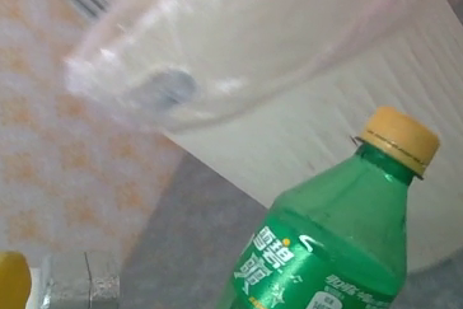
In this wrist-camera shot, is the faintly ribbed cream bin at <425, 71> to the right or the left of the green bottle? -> right
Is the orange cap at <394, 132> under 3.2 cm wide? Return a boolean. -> true
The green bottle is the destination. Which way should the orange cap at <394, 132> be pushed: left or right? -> left
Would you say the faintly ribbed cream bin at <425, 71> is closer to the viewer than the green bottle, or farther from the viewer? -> farther
